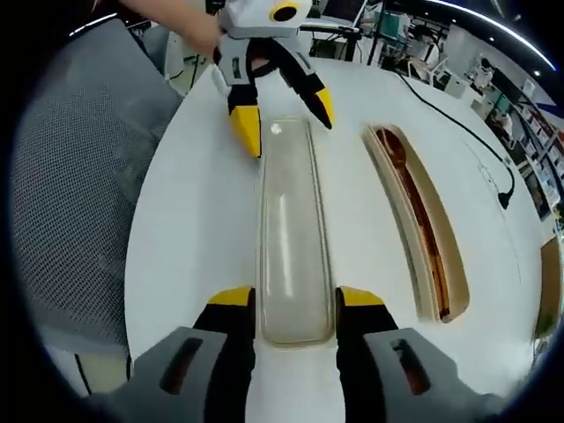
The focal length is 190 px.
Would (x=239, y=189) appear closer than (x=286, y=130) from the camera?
Yes

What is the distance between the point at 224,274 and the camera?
13.0cm

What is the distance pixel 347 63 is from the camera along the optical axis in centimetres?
43.2

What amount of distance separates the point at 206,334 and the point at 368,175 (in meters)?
0.195

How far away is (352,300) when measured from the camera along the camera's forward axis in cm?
8.9

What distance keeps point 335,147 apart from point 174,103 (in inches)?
12.71

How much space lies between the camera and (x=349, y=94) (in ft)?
0.964

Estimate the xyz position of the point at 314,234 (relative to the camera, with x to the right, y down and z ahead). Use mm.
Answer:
(18, 24, 149)

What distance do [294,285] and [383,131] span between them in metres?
0.198

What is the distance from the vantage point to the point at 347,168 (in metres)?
0.190

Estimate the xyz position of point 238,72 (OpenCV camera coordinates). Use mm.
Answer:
(-48, -118, 131)

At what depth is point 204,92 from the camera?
0.280 metres

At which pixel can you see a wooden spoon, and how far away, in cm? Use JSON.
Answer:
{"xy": [393, 149], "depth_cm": 18.6}

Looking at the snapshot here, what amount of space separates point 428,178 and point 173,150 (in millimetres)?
306

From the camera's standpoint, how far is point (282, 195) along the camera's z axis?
16.8cm

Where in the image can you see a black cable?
(505, 199)

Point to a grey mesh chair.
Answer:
(79,185)

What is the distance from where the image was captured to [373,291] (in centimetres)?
12.8

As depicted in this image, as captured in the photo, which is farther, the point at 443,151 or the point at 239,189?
the point at 443,151

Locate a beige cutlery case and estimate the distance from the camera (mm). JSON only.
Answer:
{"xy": [421, 231], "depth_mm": 144}

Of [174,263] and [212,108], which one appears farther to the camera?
[212,108]
